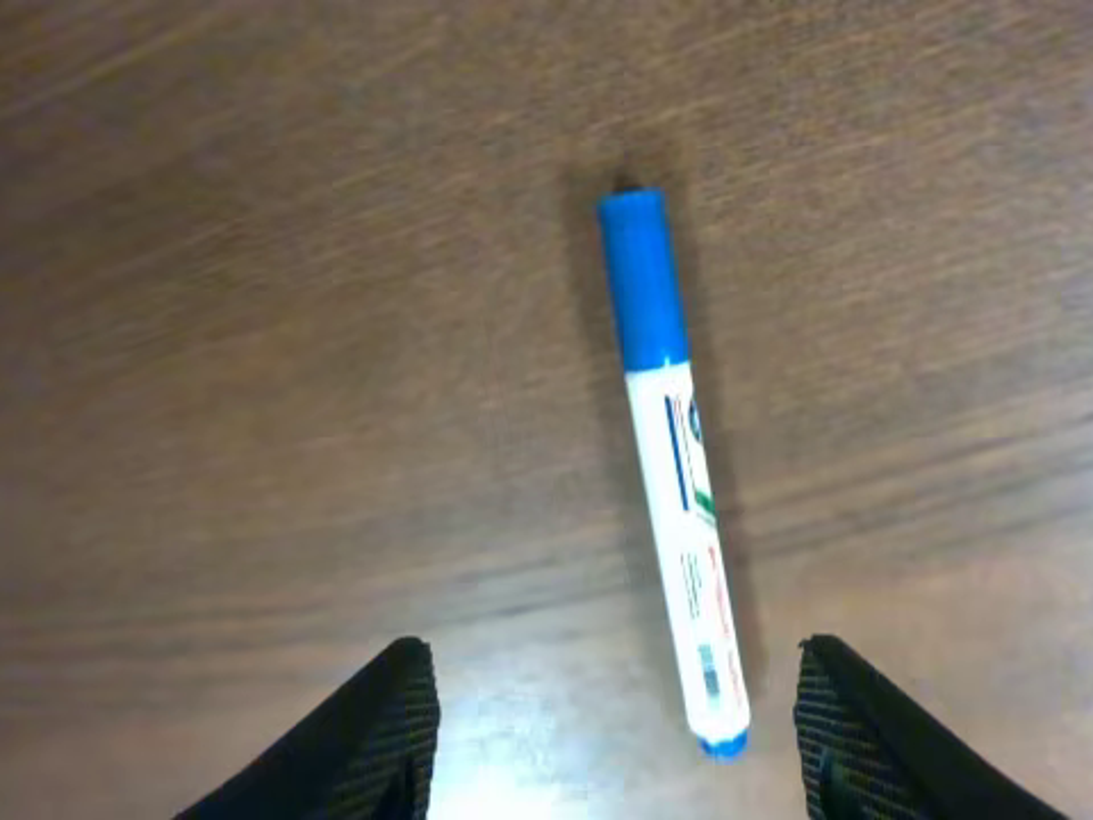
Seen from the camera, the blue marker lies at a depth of seventeen centimetres.
